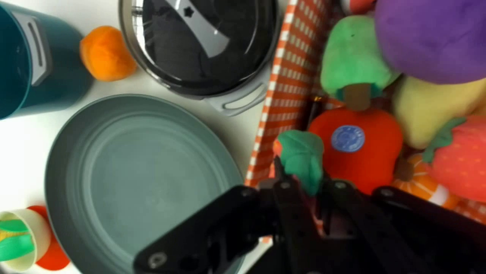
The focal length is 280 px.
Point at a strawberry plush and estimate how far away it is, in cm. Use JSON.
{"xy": [454, 154], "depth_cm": 17.8}
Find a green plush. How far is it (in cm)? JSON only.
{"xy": [302, 147], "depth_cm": 15.1}
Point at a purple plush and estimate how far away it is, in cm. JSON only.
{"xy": [431, 31], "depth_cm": 14.2}
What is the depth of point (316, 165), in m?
0.14
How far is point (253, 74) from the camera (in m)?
0.21
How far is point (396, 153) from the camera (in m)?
0.20
